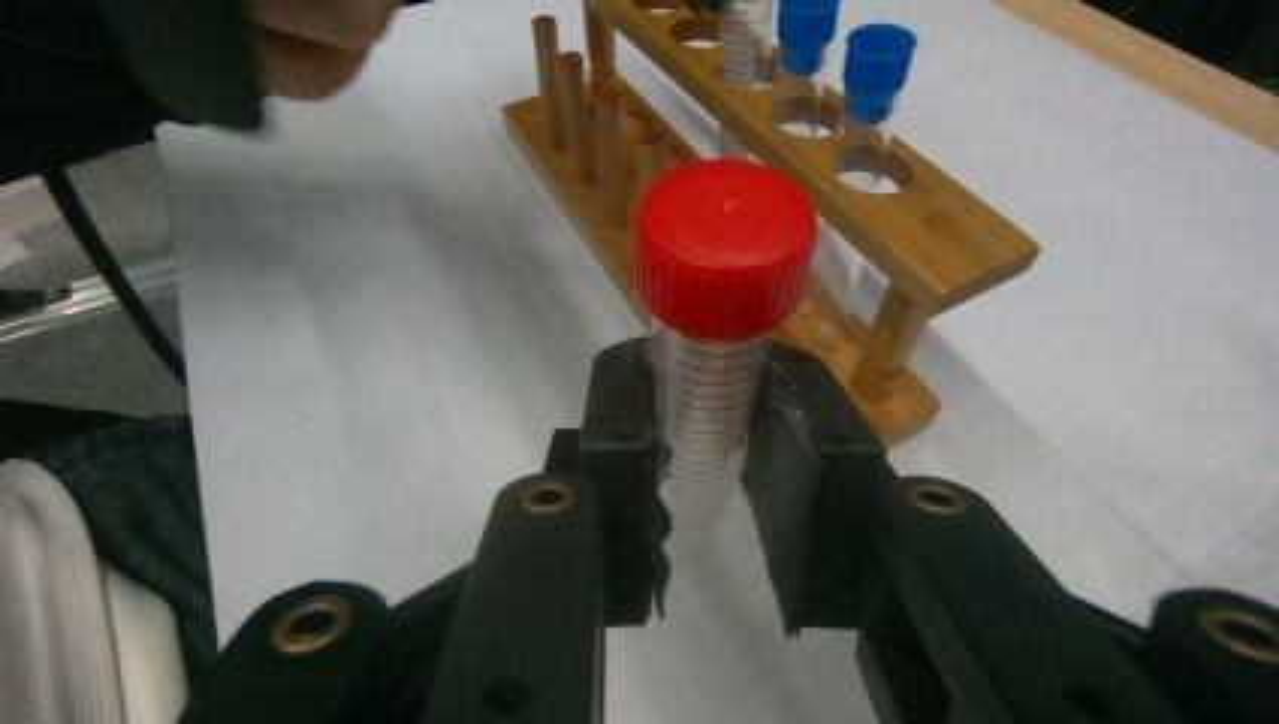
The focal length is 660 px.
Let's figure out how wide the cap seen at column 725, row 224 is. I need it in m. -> approx. 0.017 meters
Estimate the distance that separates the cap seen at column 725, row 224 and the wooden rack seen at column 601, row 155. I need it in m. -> approx. 0.199 meters
